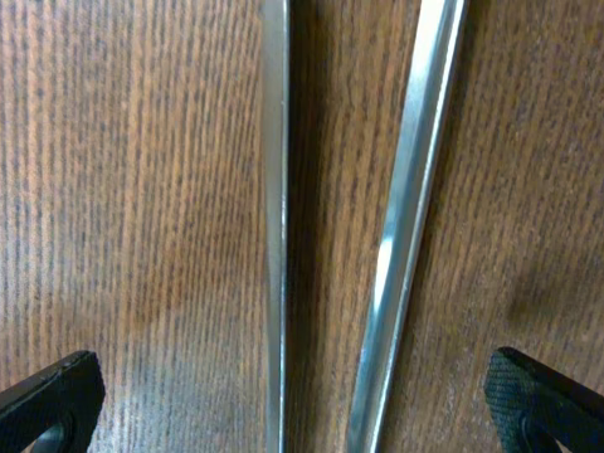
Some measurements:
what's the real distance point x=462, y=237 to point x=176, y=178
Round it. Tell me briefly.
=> It comes to 0.07 meters.
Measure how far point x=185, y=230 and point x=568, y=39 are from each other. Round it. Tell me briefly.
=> Roughly 0.10 meters in a straight line.
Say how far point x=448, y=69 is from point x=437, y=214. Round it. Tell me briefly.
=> Straight line: 0.03 meters.
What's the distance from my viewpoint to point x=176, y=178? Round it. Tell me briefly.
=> Point x=176, y=178 sits about 0.10 meters away.
